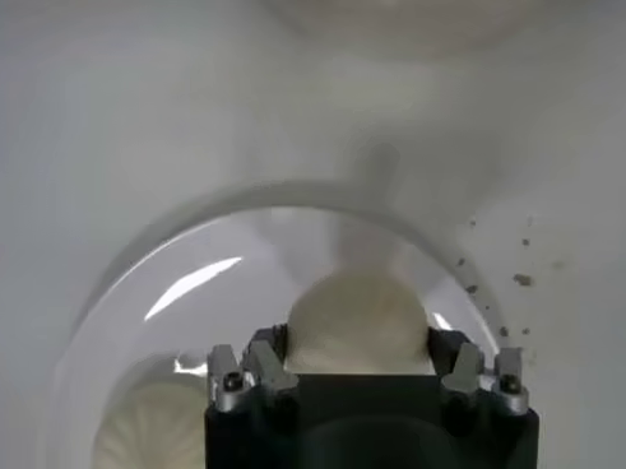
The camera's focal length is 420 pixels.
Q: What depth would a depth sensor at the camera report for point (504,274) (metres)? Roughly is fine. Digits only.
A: 0.31
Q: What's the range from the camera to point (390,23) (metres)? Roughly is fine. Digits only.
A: 0.33
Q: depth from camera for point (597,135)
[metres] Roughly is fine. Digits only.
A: 0.32
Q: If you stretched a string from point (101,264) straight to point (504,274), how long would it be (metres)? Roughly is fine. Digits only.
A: 0.30
